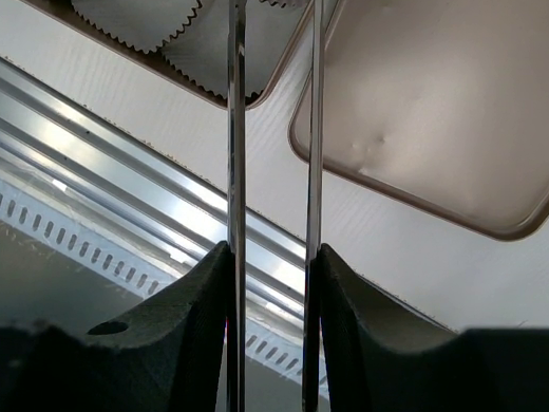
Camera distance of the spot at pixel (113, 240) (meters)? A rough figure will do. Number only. 0.34
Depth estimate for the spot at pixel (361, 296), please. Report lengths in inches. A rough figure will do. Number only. 4
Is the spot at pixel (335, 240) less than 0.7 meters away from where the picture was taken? Yep.
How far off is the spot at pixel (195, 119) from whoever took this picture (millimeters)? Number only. 288
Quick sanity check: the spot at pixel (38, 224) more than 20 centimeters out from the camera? Yep.
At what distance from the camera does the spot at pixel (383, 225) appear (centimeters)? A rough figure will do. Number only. 30
